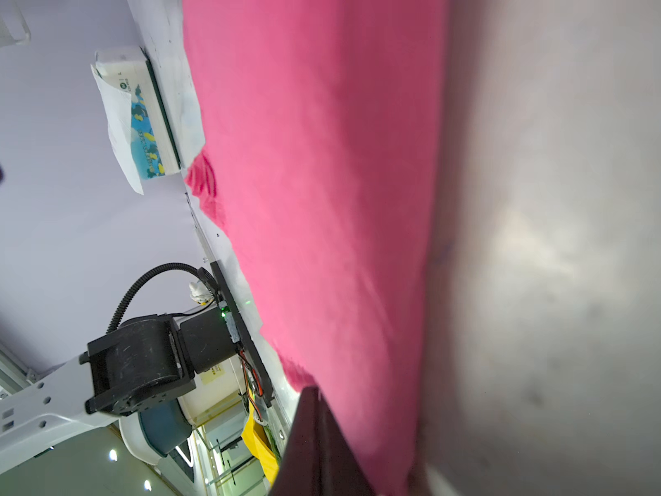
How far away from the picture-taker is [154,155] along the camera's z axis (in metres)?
0.375

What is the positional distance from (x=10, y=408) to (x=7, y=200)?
12.84 inches

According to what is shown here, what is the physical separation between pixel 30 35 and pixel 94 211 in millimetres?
245

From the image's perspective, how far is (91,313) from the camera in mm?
566

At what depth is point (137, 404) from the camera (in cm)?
28.0

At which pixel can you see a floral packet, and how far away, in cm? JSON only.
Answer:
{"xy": [140, 128], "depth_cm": 34.7}

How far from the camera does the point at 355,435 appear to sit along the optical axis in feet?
0.228

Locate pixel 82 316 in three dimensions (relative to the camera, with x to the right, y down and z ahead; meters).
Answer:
(-0.517, 0.133, 0.559)

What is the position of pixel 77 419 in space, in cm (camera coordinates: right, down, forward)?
(-23.6, 14.9, 25.2)

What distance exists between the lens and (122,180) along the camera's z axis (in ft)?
1.568

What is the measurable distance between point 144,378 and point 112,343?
0.172ft

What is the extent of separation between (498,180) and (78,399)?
1.208 ft

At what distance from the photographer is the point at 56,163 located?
41.3cm

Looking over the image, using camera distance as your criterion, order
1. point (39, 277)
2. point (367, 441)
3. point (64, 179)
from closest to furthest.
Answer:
point (367, 441) < point (64, 179) < point (39, 277)

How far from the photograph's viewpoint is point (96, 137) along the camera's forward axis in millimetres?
426

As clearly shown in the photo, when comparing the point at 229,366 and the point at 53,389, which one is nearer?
the point at 53,389

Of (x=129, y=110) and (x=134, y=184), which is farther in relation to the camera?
(x=134, y=184)

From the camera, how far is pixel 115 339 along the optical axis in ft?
0.927
